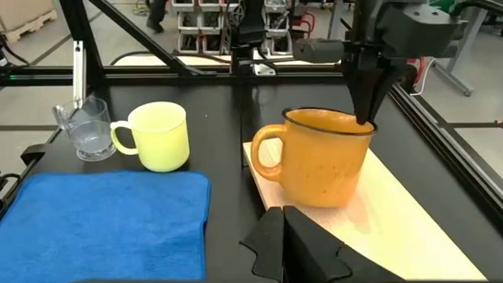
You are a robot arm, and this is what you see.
1. The blue cloth @ (104, 226) doesn't move. Which way, right or left, does the amber mug @ (322, 136) need to travel in the image to reach it?
left
2. For the yellow mug @ (157, 123) to end up at the amber mug @ (322, 136), does it shift right or left?
right
3. On the screen, to get to the yellow mug @ (157, 123), which vertical direction does the blue cloth @ (104, 226) need to take?
up
4. Would the robot find the amber mug @ (322, 136) narrow enough for its fingers, which open to 0.3 m? True or false?
True
5. To get the blue cloth @ (104, 226) onto the amber mug @ (322, 136), is the required image direction down or up?
up
